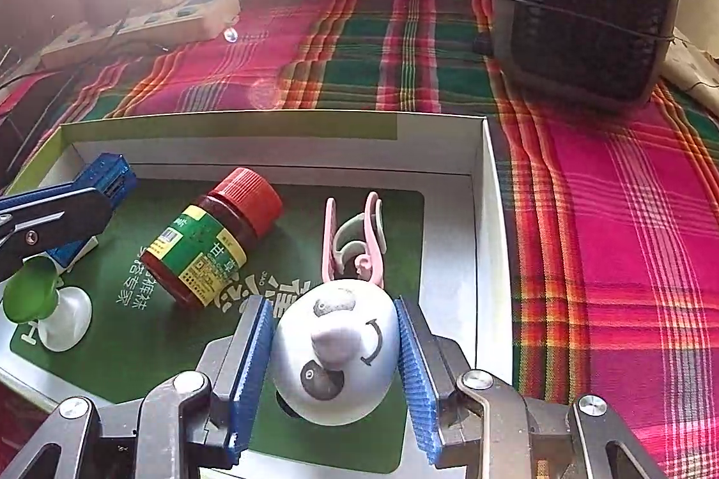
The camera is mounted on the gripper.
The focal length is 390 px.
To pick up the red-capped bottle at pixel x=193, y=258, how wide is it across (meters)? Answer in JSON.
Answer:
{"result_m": 0.030}
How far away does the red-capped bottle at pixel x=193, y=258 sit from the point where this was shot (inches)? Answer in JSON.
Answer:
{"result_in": 5.2}
